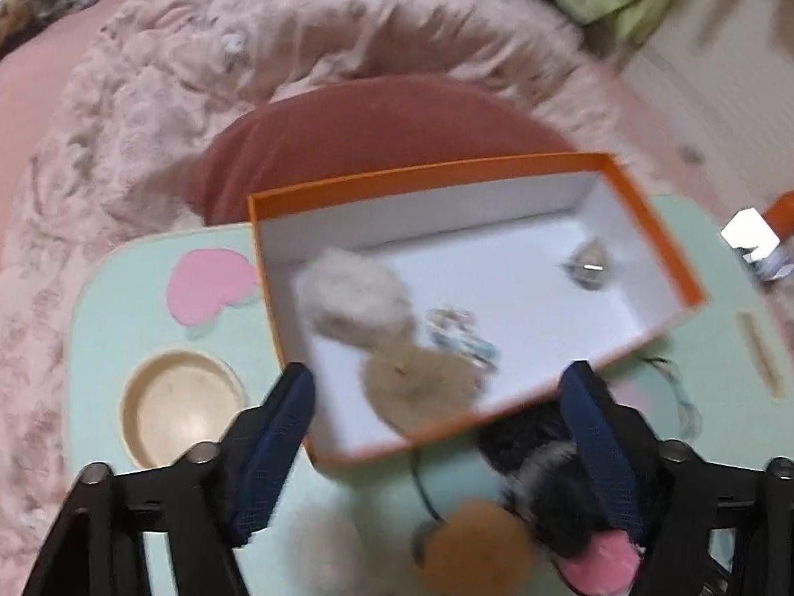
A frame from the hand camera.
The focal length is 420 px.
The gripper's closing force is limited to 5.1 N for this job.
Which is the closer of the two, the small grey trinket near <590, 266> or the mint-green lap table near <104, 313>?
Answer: the mint-green lap table
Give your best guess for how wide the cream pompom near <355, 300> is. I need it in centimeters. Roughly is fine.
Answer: 5 cm
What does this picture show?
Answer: A gripper is over a pale green table holding an open box with fluffy balls and small trinkets in it, along with other small items around the box.
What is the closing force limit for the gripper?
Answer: The closing force limit is 5.1 N.
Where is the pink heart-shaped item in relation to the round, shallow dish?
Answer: Just behind the dish
